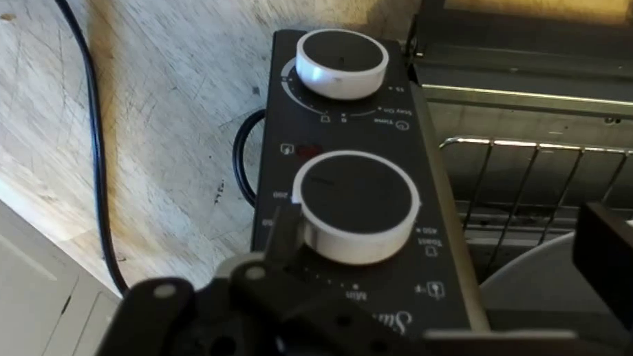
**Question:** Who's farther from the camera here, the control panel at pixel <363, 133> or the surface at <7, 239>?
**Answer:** surface at <7, 239>

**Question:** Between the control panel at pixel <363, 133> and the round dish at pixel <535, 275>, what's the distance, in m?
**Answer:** 0.134

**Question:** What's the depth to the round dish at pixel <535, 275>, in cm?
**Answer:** 26.8

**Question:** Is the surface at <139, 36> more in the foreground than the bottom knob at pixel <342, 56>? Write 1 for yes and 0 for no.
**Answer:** 0

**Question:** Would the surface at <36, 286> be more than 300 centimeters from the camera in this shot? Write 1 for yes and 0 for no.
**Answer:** 0

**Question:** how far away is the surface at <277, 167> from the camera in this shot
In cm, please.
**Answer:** 19.1

